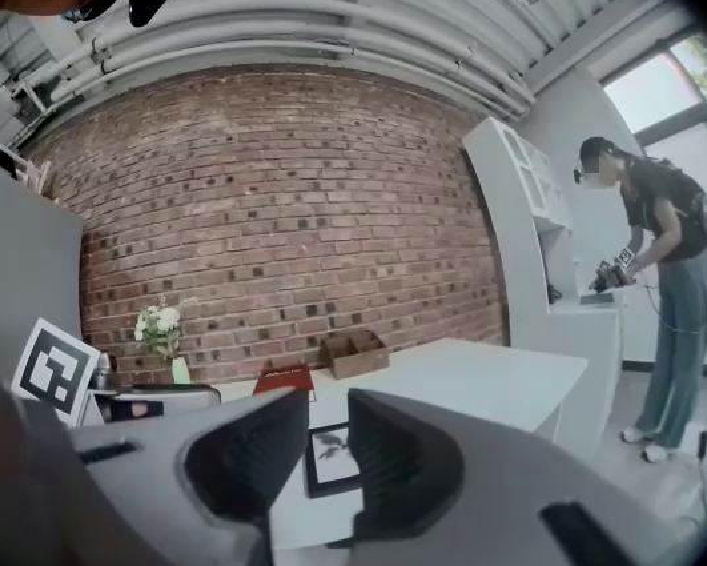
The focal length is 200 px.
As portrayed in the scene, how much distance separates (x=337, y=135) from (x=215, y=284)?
2.931 feet

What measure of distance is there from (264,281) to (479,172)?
1377 mm

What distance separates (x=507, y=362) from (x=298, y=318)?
0.70 meters

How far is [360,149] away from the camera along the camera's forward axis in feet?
2.99

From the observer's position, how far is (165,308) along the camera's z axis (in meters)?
0.50

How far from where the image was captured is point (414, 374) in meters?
0.56

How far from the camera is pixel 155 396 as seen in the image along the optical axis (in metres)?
0.10

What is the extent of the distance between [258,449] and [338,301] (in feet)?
2.38

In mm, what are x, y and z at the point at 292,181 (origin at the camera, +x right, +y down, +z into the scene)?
(-249, -431, 776)

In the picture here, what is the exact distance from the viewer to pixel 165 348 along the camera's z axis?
1.590 ft

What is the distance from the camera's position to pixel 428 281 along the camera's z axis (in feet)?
3.11

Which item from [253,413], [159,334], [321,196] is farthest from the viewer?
[321,196]

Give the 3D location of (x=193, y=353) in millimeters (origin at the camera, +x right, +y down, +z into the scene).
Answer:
(-580, 258, 575)

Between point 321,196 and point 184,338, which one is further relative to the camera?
point 321,196

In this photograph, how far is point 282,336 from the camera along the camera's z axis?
0.70 meters

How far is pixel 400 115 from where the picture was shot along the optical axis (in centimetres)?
105.4

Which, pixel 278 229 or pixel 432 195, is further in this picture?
pixel 432 195

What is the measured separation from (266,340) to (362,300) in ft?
1.34

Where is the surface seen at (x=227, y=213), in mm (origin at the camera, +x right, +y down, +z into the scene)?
(-484, -277, 672)

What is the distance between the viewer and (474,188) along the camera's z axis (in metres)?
1.18

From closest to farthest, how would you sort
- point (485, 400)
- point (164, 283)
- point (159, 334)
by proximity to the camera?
point (485, 400)
point (159, 334)
point (164, 283)

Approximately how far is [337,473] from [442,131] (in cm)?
174.0

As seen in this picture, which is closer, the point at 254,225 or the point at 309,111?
the point at 254,225
